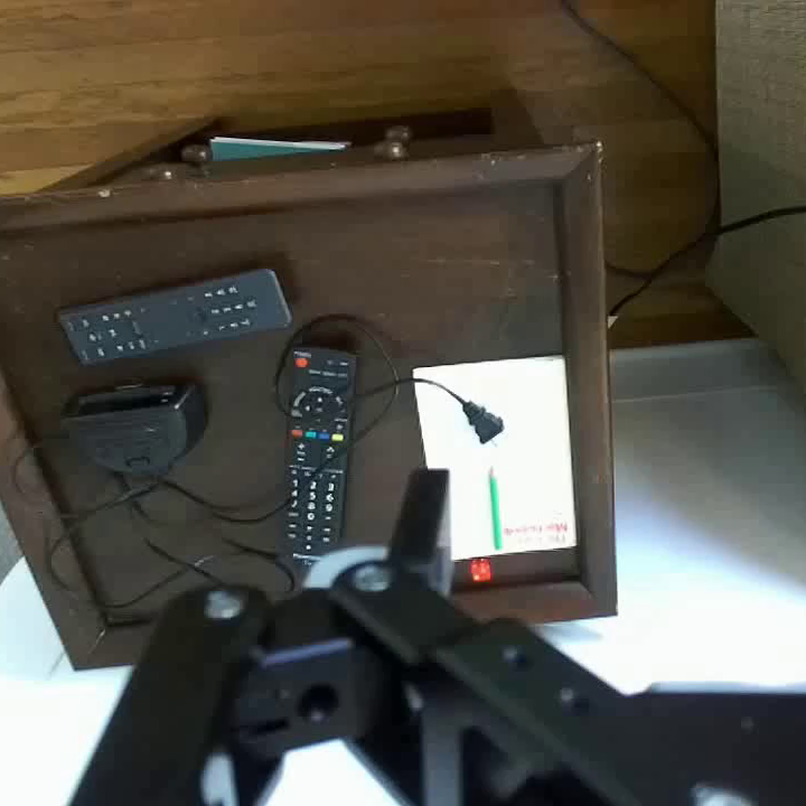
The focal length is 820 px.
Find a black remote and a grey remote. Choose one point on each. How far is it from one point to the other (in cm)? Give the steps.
Black remote: at (318, 447), depth ≈ 67.0 cm
Grey remote: at (177, 316), depth ≈ 61.8 cm
Offset across the image ≈ 13.8 cm
Depth offset = 67.0 − 61.8 = 5.2 cm
Total distance = √(offset across the image² + depth offset²) = √(13.8² + 5.2²) = 14.7 cm
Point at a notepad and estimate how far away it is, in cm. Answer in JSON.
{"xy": [518, 459], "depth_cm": 70.3}
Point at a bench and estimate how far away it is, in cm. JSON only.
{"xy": [452, 269], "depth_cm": 63.4}
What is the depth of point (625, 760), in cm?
7.4
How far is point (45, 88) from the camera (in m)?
1.19
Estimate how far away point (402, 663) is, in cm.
9.8
